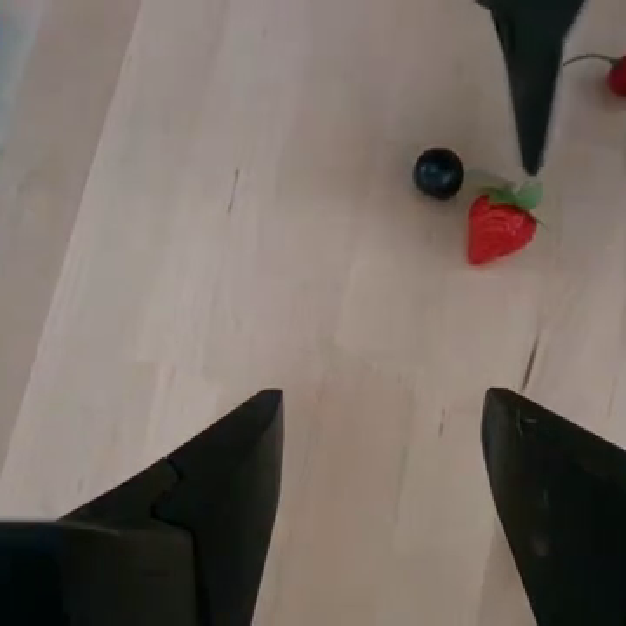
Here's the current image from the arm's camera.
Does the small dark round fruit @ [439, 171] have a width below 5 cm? yep
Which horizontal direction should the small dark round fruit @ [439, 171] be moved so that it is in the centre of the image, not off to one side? left
